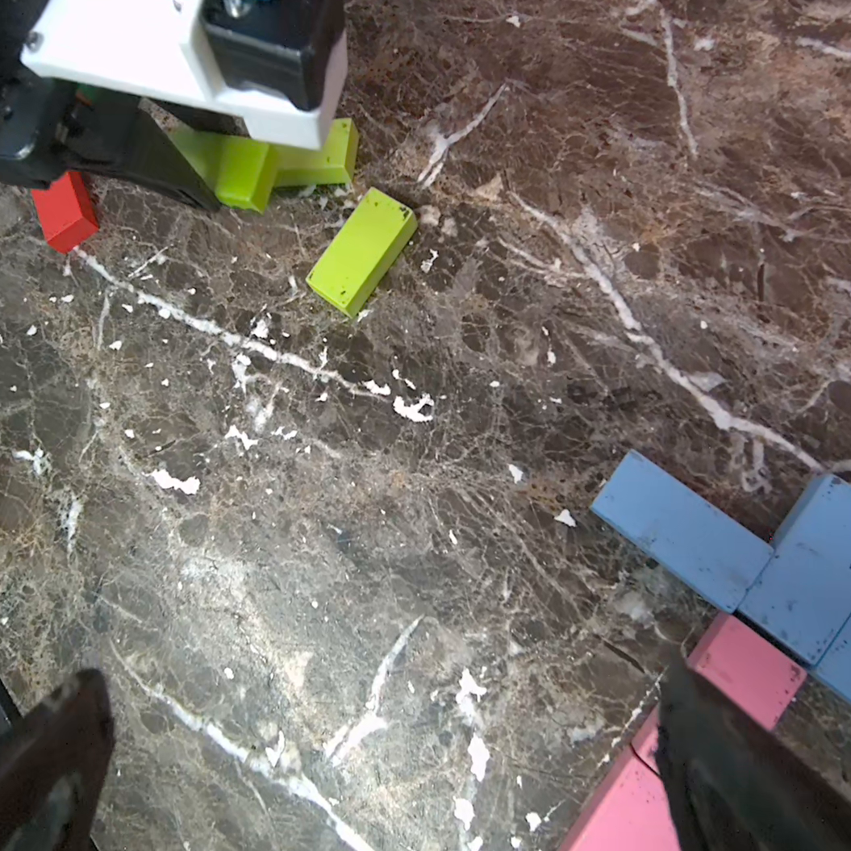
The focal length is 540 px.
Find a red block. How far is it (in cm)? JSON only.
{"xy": [67, 212], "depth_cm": 35.2}
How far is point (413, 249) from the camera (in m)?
0.294
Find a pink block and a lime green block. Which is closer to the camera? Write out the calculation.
Pink block: at (626, 820), depth ≈ 19.7 cm
Lime green block: at (379, 228), depth ≈ 28.5 cm
Comparison: 19.7 < 28.5
Closer: pink block
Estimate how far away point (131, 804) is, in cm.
26.0
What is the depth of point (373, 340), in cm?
28.6
